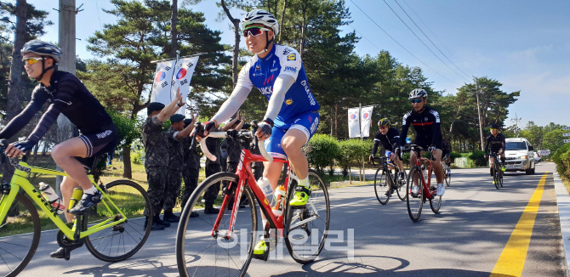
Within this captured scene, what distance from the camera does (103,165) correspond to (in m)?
8.50

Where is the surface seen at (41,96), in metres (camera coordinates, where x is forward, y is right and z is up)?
(3.59, -2.25, 0.39)

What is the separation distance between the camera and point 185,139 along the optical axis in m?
6.85

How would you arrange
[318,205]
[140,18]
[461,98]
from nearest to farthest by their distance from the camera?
1. [318,205]
2. [140,18]
3. [461,98]

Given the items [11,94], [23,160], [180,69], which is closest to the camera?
[23,160]

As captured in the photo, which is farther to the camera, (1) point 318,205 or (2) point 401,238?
(2) point 401,238

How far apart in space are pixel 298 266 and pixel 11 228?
254 cm

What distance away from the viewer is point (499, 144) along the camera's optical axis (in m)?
13.2

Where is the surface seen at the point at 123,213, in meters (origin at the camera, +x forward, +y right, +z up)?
(4.29, -1.78, -0.83)

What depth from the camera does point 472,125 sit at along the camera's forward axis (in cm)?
7475

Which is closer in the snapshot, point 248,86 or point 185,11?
point 248,86

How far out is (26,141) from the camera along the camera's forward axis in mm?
3150

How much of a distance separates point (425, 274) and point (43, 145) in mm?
7415

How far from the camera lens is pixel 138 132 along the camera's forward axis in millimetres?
12867

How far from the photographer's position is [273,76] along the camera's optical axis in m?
3.60

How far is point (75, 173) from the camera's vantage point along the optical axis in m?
3.49

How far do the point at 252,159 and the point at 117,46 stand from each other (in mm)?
28757

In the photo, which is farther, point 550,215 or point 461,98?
point 461,98

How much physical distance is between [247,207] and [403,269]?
5.21ft

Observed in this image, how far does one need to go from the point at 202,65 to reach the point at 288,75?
1065 inches

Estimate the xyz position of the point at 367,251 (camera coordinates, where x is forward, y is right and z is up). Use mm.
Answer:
(4301, 918, -1248)

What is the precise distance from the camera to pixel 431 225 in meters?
5.84

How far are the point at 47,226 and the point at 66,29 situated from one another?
12.5ft
